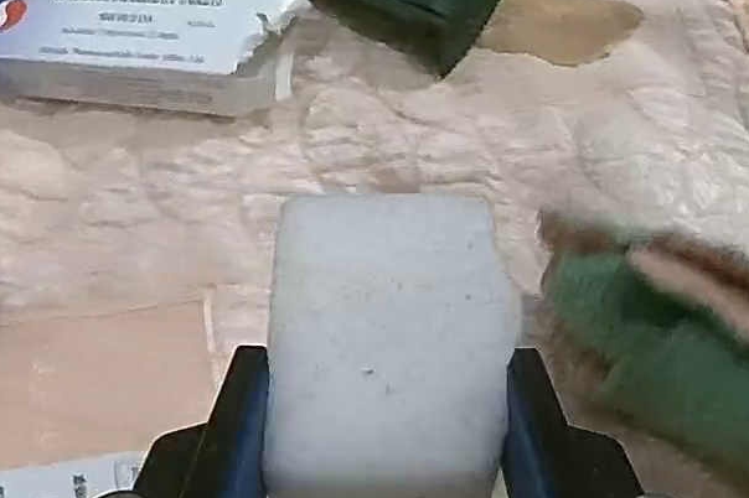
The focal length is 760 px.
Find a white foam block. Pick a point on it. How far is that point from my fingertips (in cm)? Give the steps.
Where the fingertips would meet: pixel (386, 386), depth ≈ 13.1 cm
White foam block: pixel (392, 295), depth ≈ 12.2 cm
Forward = object depth − fingertip depth = 12.2 − 13.1 = -0.9 cm
Right of the fingertips ≈ 0.1 cm
Down from the fingertips ≈ -1.7 cm
Distance = √(forward² + right² + down²) = √((-0.9)² + 0.1² + (-1.7)²) = 1.9 cm
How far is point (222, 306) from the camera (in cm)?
20.6
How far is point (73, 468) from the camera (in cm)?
13.2
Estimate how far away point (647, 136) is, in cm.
24.9
